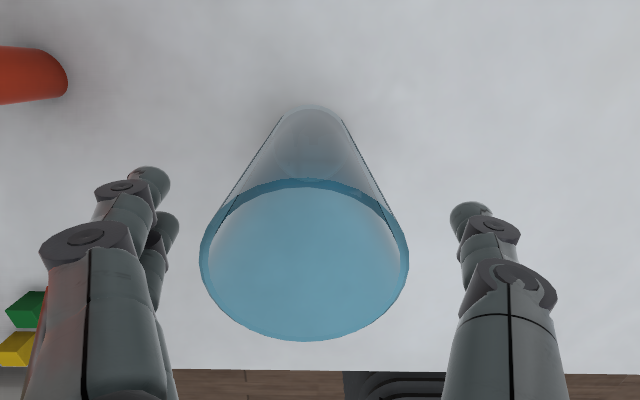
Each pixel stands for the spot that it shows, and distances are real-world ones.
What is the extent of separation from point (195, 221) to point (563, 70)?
29.9cm

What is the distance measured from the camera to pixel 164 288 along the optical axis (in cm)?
26.3

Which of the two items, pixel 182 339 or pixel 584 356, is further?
pixel 584 356

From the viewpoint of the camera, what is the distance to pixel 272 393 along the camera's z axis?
5.518ft

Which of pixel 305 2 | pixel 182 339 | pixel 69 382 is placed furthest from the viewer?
pixel 182 339

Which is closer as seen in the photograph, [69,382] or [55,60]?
[69,382]

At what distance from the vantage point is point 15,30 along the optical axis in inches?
6.51

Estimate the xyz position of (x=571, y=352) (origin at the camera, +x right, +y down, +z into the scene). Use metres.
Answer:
(0.306, 0.186, 0.322)

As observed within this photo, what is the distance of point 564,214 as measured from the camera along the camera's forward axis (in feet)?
0.77

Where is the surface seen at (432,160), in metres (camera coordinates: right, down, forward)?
(0.089, -0.031, 0.209)

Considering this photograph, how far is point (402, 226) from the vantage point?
0.774 feet

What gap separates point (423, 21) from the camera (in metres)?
0.17

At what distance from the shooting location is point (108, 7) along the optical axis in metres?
0.16

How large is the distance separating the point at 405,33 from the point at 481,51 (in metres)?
0.05

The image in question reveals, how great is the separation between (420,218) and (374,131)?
0.09 meters

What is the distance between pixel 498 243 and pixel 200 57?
0.20 metres

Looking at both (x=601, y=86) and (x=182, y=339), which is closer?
(x=601, y=86)

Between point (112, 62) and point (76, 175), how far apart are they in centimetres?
9.7

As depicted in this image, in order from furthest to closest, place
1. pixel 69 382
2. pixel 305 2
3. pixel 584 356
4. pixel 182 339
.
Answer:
1. pixel 584 356
2. pixel 182 339
3. pixel 305 2
4. pixel 69 382

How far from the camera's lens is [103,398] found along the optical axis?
0.04 metres

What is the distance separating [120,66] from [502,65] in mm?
256

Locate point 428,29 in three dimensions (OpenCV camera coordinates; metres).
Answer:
(0.069, -0.109, 0.169)

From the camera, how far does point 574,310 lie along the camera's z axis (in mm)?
289
